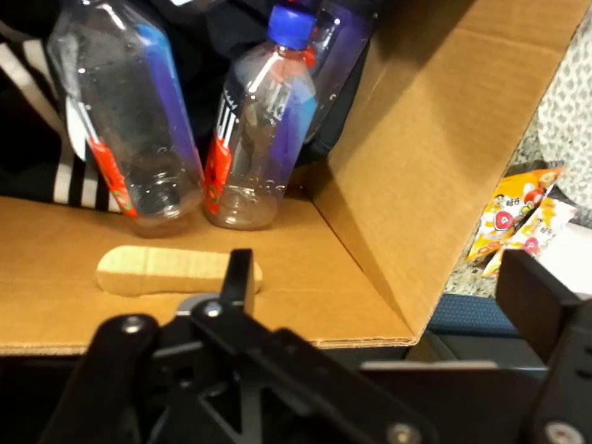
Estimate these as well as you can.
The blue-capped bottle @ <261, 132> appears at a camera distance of thirty-four centimetres.
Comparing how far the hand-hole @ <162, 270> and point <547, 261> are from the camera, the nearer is the hand-hole @ <162, 270>.
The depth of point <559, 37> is twenty-five centimetres.
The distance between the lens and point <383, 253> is thirty-eight centimetres.
